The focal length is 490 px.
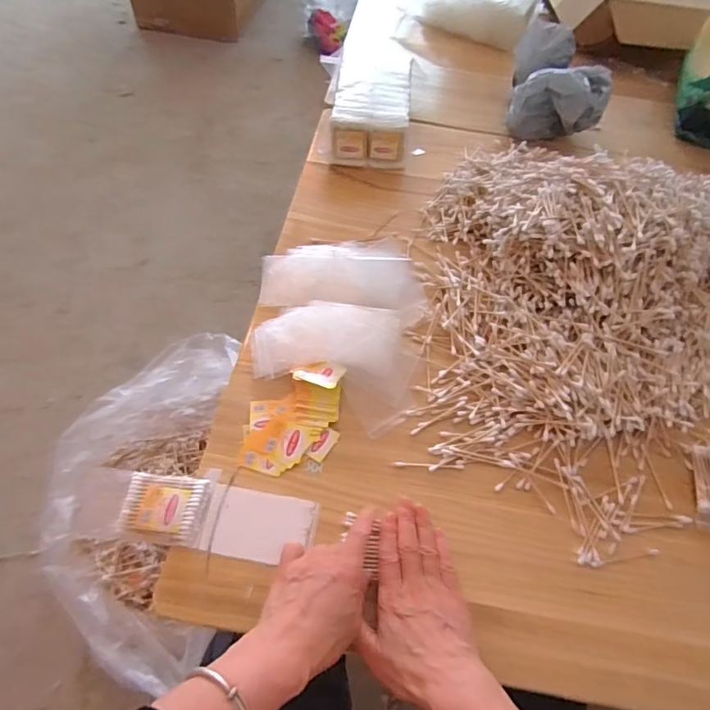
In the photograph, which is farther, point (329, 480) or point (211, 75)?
point (211, 75)

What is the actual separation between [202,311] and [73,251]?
381 mm

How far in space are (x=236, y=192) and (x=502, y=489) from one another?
52.91 inches

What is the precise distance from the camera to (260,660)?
33.9cm

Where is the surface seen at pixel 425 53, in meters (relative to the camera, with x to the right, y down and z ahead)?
(0.145, -0.623, 1.018)

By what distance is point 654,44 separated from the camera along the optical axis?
86.3 cm

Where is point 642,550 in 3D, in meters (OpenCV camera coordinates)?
(0.271, 0.184, 0.464)

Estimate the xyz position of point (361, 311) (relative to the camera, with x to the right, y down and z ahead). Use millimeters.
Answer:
(8, -50, 564)

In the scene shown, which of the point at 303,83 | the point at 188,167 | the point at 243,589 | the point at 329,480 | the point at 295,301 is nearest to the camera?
the point at 243,589

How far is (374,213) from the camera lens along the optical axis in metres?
0.719

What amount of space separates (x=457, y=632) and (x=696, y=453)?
31.4 cm

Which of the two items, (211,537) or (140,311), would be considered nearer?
(211,537)

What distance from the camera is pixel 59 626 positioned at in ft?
2.839

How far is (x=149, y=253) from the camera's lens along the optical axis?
137.1 cm

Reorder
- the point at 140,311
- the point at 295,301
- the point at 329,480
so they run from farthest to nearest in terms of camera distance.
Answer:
the point at 140,311, the point at 295,301, the point at 329,480

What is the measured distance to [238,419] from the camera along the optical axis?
53.0 centimetres

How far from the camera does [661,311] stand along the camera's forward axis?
1.799 ft

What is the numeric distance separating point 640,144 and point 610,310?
41.8 centimetres

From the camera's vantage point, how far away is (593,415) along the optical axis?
0.508 metres

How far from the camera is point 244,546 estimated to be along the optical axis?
463mm

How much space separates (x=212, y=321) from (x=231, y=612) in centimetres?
100.4

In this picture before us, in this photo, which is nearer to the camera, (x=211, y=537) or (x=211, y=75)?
(x=211, y=537)

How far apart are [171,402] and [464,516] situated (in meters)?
0.666
